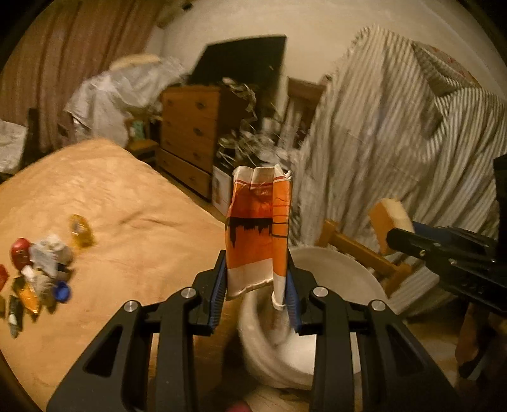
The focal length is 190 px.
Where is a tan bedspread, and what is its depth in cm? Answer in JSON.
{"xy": [155, 238], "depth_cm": 34.6}
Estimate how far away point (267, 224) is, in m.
0.11
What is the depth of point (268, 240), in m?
0.11
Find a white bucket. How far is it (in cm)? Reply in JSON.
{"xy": [285, 365], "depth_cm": 17.8}
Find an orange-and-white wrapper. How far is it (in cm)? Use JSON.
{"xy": [257, 216], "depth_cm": 11.3}
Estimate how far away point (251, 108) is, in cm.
112.7
